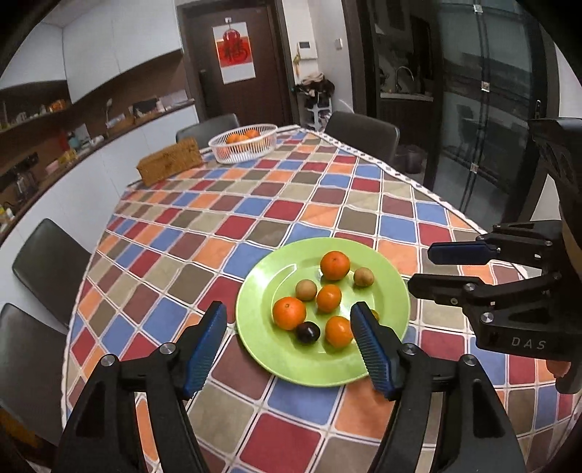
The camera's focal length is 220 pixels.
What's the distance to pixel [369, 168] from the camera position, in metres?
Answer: 0.561 metres
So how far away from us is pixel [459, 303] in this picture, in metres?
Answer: 0.097 metres
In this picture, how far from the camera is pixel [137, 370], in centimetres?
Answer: 6.4 centimetres
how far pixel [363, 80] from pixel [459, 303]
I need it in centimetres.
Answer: 194.4 centimetres
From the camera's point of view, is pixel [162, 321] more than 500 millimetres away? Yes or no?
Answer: no
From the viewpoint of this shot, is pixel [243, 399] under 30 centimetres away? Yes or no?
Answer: yes
